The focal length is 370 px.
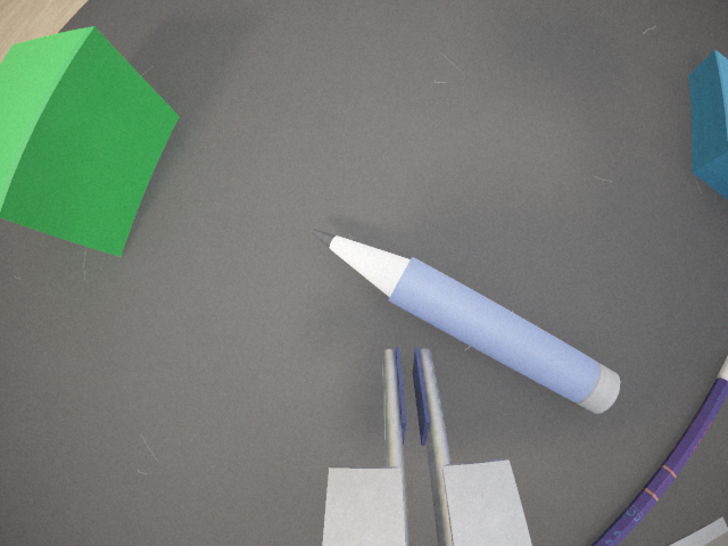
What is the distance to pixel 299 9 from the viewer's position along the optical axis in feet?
0.42

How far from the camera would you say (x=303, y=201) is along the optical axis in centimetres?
11.3

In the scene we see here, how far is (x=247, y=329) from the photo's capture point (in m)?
0.11

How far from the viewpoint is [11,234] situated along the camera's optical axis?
123mm

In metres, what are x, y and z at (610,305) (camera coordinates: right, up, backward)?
(0.080, -0.010, -0.101)

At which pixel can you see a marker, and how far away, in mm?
[481, 323], 90 mm

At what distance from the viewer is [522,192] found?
10.9 cm

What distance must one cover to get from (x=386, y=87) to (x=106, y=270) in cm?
12.2

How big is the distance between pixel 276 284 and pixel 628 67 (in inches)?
6.65

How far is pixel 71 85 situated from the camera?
0.226ft

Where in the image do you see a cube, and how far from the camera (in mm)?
(77, 138), 79 mm

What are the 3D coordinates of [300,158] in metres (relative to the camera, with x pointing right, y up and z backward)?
(-0.021, 0.037, -0.115)

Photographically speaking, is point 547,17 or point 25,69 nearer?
point 25,69

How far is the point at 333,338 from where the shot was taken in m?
0.11

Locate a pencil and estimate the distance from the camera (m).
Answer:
(669, 464), 0.085 m

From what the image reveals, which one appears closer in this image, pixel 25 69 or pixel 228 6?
pixel 25 69

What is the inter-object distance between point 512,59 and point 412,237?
0.271ft

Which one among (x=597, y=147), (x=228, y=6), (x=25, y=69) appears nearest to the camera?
(x=25, y=69)

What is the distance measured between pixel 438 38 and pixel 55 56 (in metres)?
0.13

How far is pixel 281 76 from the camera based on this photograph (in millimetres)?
121
